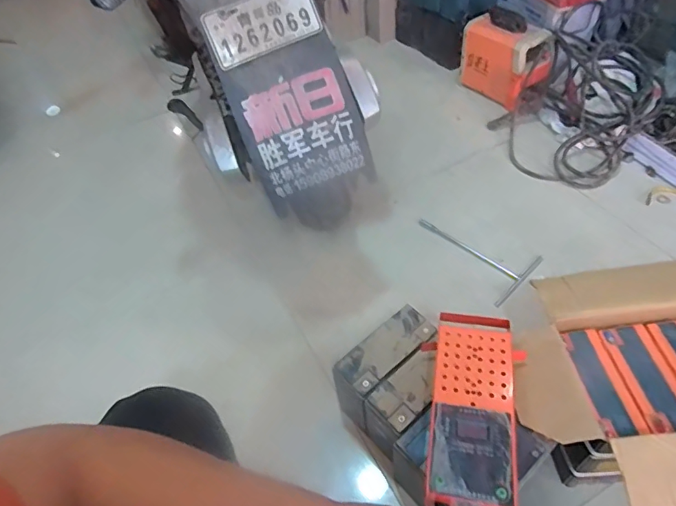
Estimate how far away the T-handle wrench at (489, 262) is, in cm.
113.4
